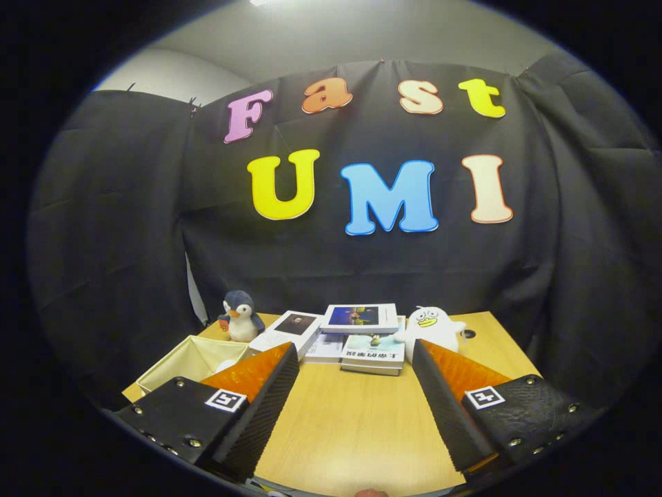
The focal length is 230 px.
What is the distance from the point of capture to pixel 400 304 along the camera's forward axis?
2.941 ft

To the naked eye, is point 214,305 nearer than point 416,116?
No

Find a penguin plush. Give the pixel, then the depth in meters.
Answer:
(241, 316), 0.664 meters

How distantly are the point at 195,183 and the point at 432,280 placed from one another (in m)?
1.284

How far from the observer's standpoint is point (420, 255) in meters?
0.831

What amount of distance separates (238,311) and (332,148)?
2.529 ft

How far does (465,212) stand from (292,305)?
875 millimetres

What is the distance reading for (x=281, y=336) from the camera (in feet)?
2.141

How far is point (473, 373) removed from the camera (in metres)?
0.083

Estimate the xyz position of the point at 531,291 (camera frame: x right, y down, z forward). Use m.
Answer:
(0.794, 0.191, 0.625)

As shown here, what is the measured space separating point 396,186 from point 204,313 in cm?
136.0

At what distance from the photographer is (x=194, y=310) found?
1172mm

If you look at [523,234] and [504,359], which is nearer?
[504,359]

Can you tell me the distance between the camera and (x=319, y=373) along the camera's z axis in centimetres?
54.5

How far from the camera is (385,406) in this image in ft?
1.273

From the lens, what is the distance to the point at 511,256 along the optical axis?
26.75 inches

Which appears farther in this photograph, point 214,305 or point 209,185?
point 214,305

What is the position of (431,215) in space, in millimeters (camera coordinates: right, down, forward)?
(374, -149, 786)

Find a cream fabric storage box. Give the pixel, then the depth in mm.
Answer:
(187, 361), 435 mm

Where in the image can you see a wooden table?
(349, 421)

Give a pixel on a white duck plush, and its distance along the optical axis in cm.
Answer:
(431,330), 50.1 cm
